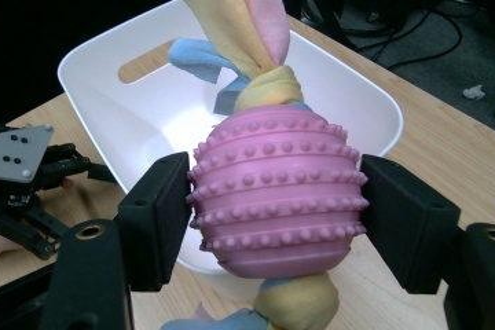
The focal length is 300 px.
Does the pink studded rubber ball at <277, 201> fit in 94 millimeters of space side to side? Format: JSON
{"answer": true}
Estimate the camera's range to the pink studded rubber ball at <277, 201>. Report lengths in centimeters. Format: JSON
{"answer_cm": 7.3}
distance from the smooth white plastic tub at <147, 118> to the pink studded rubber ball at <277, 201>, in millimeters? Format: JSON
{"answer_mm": 337}
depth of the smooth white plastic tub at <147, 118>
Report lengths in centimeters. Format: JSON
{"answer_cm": 37.5}
